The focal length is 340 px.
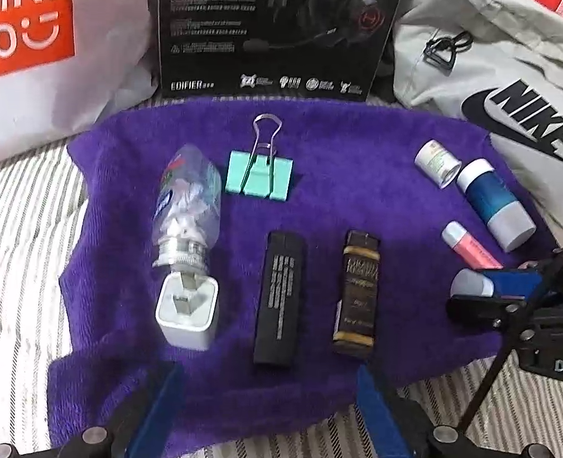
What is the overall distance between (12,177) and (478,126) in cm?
42.5

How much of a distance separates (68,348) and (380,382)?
0.159 metres

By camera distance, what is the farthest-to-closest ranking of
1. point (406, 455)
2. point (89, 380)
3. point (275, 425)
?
point (275, 425)
point (89, 380)
point (406, 455)

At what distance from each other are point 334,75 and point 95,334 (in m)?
0.303

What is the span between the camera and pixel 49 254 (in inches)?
7.27

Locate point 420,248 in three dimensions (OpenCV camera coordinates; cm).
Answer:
(9.7, 1.2, 22.4)

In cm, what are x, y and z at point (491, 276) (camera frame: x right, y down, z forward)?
(13.7, 2.6, 19.1)

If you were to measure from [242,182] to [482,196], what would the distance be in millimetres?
189

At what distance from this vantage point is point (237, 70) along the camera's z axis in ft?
0.956

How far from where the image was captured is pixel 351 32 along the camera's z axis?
0.915ft

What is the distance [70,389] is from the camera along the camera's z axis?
0.096m

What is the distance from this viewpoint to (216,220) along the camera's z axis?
0.193m

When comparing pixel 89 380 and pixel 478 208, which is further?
pixel 478 208

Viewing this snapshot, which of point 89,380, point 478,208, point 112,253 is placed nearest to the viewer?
point 89,380

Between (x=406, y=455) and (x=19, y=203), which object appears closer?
(x=406, y=455)

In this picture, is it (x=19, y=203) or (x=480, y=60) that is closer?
(x=19, y=203)

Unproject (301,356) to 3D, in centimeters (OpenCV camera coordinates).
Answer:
(1.0, 6.4, 16.5)

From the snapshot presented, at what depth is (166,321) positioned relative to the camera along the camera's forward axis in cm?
13.9

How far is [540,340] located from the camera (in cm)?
11.7

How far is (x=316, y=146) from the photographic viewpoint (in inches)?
10.59

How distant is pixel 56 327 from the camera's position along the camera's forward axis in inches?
6.22

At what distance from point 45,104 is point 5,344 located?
170mm

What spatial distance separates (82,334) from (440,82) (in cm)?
36.1
